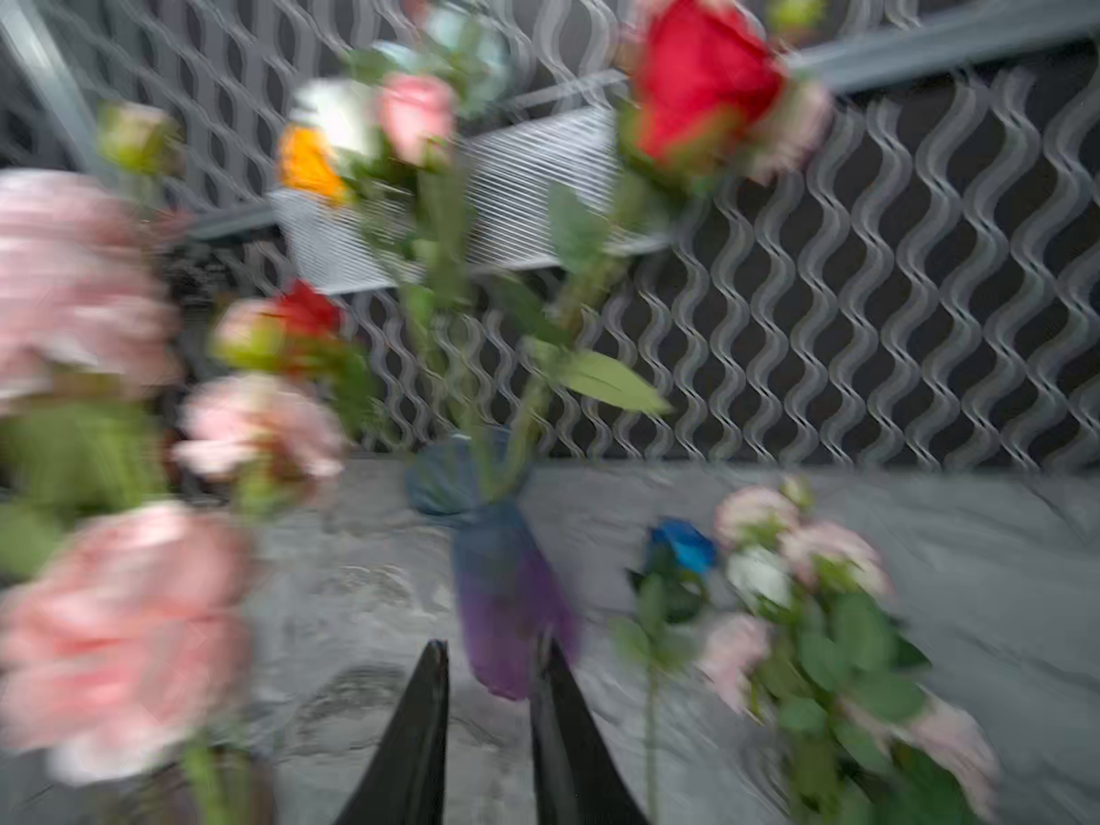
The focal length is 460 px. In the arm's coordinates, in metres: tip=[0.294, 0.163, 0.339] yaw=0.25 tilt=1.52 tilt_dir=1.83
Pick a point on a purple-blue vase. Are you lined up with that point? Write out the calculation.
Purple-blue vase: pixel (512, 603)
Spot straight below the gripper: below the image
Offset right in the image ≈ -0.043 m
Offset up in the image ≈ 0.204 m
Image right, in the arm's axes = (cos(yaw), sin(yaw)) = (cos(0.25), sin(0.25)) = (0.969, 0.247)
Image up, in the arm's axes = (-sin(yaw), cos(yaw)) = (-0.247, 0.969)
Move = offset right × image right + offset up × image up = -0.043 × (0.969, 0.247) + 0.204 × (-0.247, 0.969) = (-0.092, 0.187) m
New position = tip + move = (0.294, 0.163) + (-0.092, 0.187) = (0.202, 0.350) m
Length of the move = √((-0.092)² + 0.187²) = 0.208 m
Lined up (within 0.02 m)? 0.208 ≥ 0.02, so no
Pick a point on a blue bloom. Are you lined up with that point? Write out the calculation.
Blue bloom: pixel (677, 534)
Spot straight below the gripper: below the image
Offset right in the image ≈ 0.119 m
Offset up in the image ≈ 0.289 m
Image right, in the arm's axes = (cos(yaw), sin(yaw)) = (cos(0.25), sin(0.25)) = (0.969, 0.247)
Image up, in the arm's axes = (-sin(yaw), cos(yaw)) = (-0.247, 0.969)
Move = offset right × image right + offset up × image up = 0.119 × (0.969, 0.247) + 0.289 × (-0.247, 0.969) = (0.044, 0.309) m
New position = tip + move = (0.294, 0.163) + (0.044, 0.309) = (0.338, 0.472) m
Length of the move = √(0.044² + 0.309²) = 0.312 m
Lined up (within 0.02 m)? 0.312 ≥ 0.02, so no
